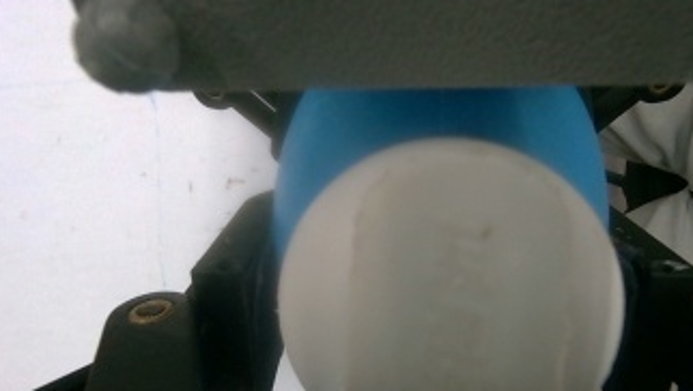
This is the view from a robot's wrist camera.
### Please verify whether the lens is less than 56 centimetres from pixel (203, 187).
yes

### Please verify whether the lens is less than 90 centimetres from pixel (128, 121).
yes

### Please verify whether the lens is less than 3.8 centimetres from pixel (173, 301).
no

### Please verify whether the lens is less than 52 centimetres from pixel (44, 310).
yes

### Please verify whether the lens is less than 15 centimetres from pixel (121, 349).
yes

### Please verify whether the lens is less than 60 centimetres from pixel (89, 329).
yes

